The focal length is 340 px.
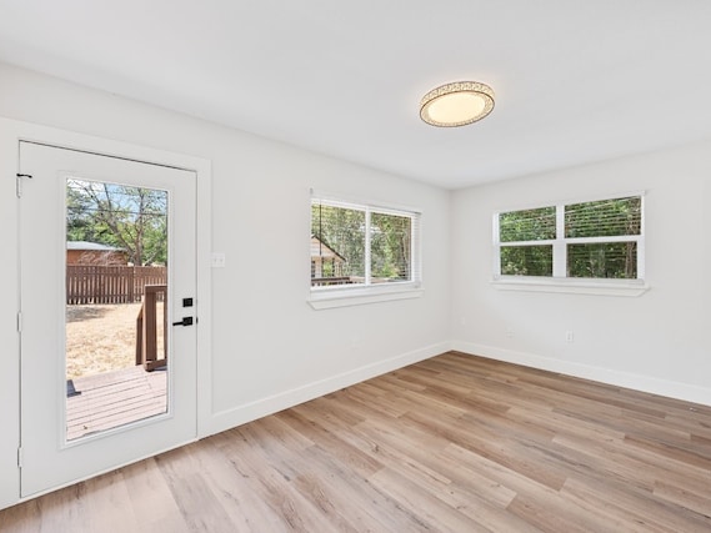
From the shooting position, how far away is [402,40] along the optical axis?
1.64 meters

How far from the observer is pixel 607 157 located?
3.34 meters

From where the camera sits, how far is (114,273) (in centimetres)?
215

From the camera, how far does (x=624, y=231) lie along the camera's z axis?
3367mm

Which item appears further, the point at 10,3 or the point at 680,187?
the point at 680,187

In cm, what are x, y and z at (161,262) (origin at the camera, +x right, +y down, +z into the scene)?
(-131, -3, 233)

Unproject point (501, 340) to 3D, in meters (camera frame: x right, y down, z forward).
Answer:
(1.91, 0.96, 4.32)

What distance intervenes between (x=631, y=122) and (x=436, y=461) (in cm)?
287

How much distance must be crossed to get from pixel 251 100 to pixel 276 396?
2343 mm

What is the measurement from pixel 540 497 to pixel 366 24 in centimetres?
258

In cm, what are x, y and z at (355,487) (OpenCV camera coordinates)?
(0, 128, 195)

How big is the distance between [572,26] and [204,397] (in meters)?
3.12

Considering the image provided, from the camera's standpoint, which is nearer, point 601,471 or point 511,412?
point 601,471

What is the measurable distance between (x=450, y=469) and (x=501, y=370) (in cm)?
217

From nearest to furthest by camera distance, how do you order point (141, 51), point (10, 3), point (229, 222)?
1. point (10, 3)
2. point (141, 51)
3. point (229, 222)

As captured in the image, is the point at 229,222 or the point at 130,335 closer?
the point at 130,335

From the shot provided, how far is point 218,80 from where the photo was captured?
2022 mm

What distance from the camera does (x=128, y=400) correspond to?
2.21 m

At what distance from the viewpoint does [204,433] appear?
8.30 ft

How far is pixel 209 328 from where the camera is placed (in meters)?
2.54

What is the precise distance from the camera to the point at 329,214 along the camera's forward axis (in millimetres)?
3490

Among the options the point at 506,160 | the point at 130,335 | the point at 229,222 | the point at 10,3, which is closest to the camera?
the point at 10,3

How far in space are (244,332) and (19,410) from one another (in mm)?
1297
